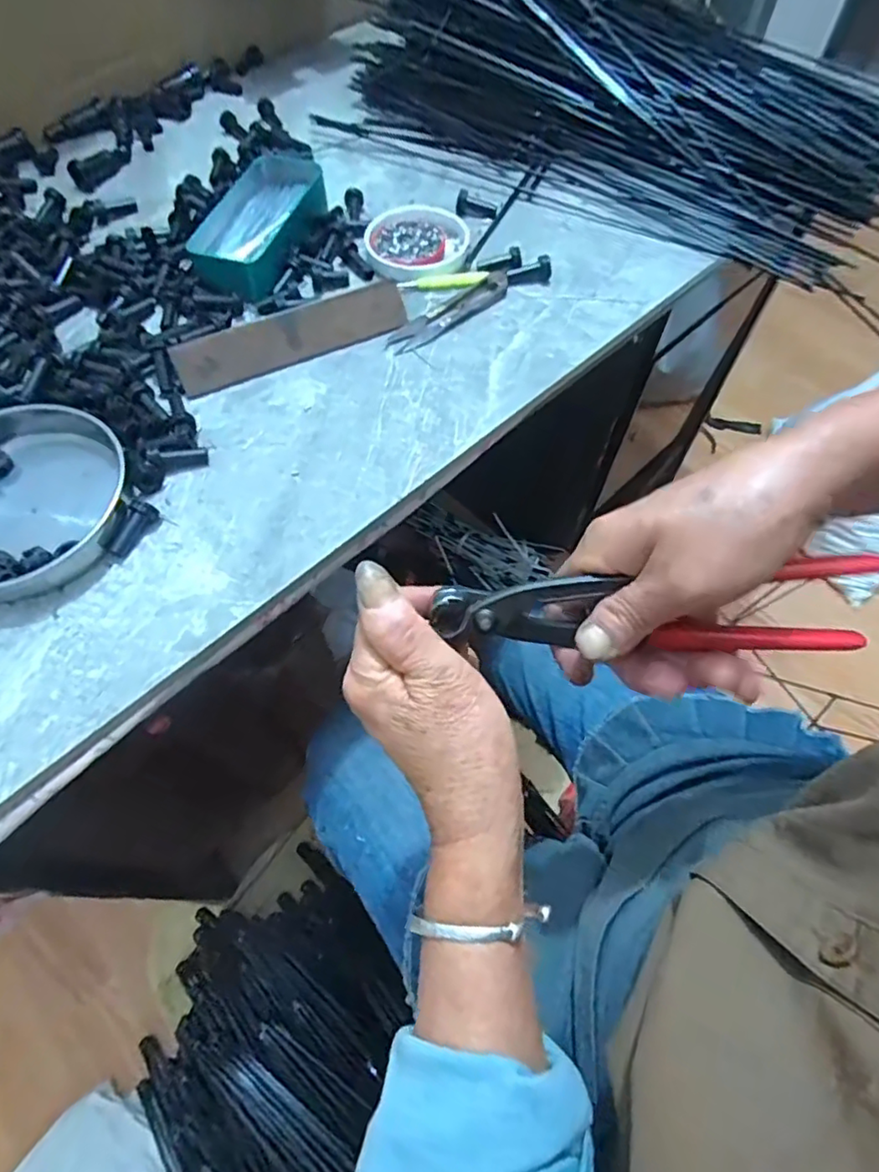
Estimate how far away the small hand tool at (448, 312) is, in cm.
47.8
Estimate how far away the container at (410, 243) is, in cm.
52.8
